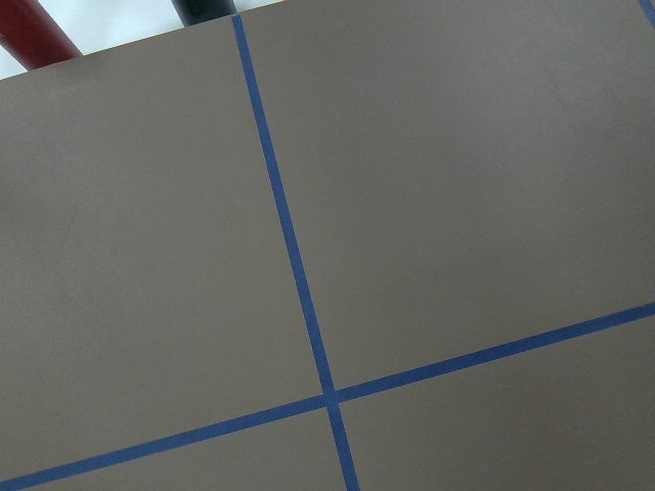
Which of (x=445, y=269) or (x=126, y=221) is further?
(x=126, y=221)

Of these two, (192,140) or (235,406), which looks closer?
(235,406)

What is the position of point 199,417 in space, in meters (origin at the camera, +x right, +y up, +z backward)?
(-0.107, -0.141, -0.394)

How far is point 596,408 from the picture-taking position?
37.3 cm

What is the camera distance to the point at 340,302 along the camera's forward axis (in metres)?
0.412

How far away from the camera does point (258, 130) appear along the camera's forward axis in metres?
0.465

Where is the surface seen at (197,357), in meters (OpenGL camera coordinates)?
(-0.112, -0.094, -0.408)

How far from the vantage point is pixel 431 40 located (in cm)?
47.8

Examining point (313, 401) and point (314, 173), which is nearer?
point (313, 401)

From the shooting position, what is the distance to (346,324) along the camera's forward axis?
0.407 m

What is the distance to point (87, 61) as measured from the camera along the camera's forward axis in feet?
1.648

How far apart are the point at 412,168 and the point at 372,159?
0.128ft

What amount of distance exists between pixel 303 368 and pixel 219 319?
0.280 feet

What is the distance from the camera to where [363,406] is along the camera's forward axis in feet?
1.271

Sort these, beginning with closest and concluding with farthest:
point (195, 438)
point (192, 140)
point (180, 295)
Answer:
point (195, 438) → point (180, 295) → point (192, 140)

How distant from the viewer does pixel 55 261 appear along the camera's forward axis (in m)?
0.442

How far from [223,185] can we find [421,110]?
0.202 metres

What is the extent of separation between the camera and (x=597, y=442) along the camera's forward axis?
36.6 centimetres

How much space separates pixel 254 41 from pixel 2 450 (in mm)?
444

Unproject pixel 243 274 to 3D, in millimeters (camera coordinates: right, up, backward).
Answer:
(-76, -24, -426)

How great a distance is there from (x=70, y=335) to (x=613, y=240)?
1.582ft

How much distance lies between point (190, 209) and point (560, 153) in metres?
0.345

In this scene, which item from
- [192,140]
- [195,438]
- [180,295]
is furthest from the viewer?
[192,140]
